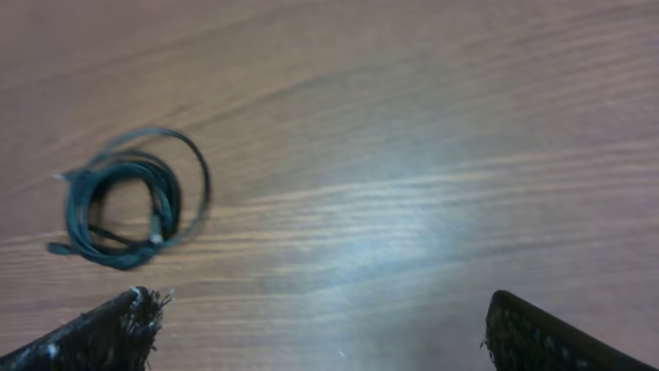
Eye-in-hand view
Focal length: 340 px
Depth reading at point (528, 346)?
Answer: 0.078 m
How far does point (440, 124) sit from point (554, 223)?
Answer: 0.121 m
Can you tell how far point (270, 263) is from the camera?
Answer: 0.304 m
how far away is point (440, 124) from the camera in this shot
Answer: 0.302 m
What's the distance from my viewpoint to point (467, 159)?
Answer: 0.288 m
